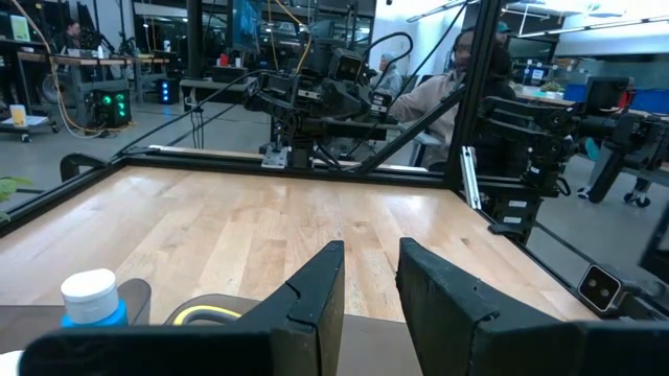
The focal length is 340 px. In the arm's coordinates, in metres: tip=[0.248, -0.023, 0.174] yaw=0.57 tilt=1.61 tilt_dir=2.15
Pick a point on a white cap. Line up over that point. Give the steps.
White cap: at (89, 291)
Going straight down, the gripper lands: below the image
Error right in the image ≈ -0.147 m
Error up in the image ≈ 0.068 m
Image right, in the arm's axes = (cos(yaw), sin(yaw)) = (cos(0.57), sin(0.57)) = (0.842, 0.540)
Image up, in the arm's axes = (-sin(yaw), cos(yaw)) = (-0.540, 0.842)
Move = error right * image right + error up * image up = -0.147 * (0.842, 0.540) + 0.068 * (-0.540, 0.842) = (-0.160, -0.022) m
Goal = tip + move = (0.248, -0.023) + (-0.160, -0.022) = (0.088, -0.045) m
Distance to move = sqrt((-0.160)^2 + (-0.022)^2) = 0.162 m
Lined up to begin with (within 0.02 m)? 0.162 >= 0.02, so no
